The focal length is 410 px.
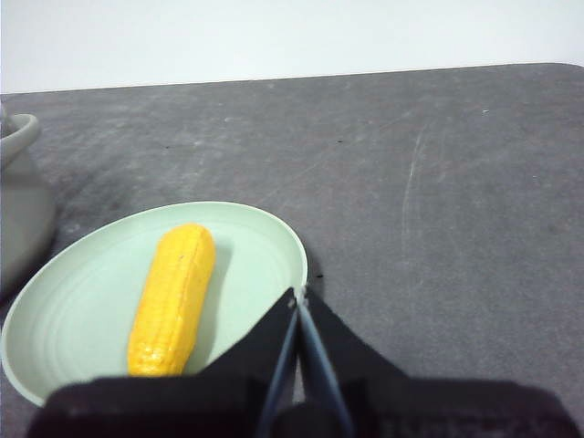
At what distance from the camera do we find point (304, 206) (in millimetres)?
399

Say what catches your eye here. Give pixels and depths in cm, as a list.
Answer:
- plate [73, 301]: 30.8 cm
- corn [172, 299]: 25.4 cm

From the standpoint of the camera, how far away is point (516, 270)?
30.1 centimetres

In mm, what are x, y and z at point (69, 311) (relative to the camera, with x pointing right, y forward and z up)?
(-166, 300, -68)

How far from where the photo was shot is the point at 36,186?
1.088 ft

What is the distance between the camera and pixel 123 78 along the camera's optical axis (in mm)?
810

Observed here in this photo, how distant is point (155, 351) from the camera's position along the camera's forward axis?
226mm

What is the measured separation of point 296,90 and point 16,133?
19.47 inches

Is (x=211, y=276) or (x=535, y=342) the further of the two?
(x=211, y=276)

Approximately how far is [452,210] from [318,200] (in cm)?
12.4

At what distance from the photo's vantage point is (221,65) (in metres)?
0.770

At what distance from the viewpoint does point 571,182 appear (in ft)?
1.275

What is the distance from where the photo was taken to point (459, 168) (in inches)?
16.99

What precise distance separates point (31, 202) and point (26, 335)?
0.358ft

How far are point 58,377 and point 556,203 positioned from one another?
40.4 centimetres

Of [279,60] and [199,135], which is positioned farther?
[279,60]

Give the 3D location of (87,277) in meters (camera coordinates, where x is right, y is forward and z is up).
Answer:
(-0.167, 0.326, -0.047)

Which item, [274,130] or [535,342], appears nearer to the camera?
[535,342]
